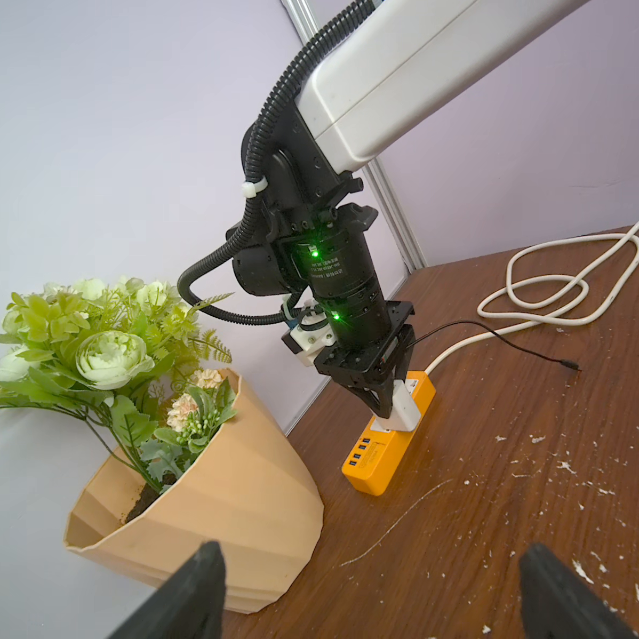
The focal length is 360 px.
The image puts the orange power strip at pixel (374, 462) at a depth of 0.41 metres.
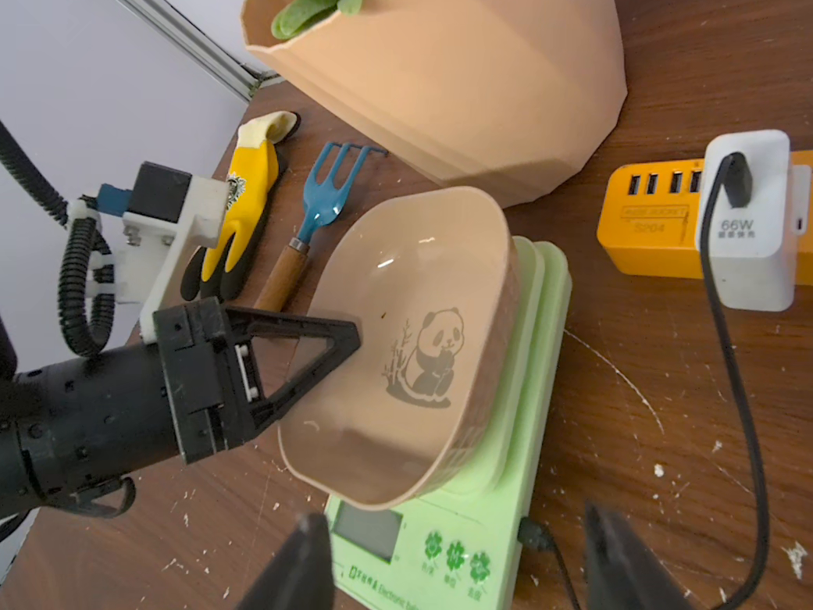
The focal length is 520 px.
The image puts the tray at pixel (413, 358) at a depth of 0.29 metres.
